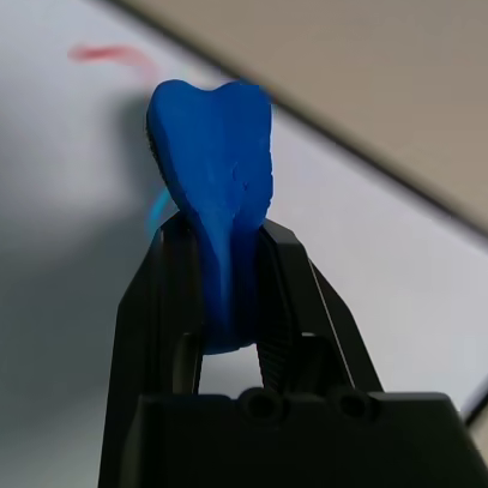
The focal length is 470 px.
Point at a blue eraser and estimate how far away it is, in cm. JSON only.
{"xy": [211, 134], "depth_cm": 12.3}
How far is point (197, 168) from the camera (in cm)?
11.7
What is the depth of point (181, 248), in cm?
10.5
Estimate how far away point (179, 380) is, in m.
0.08
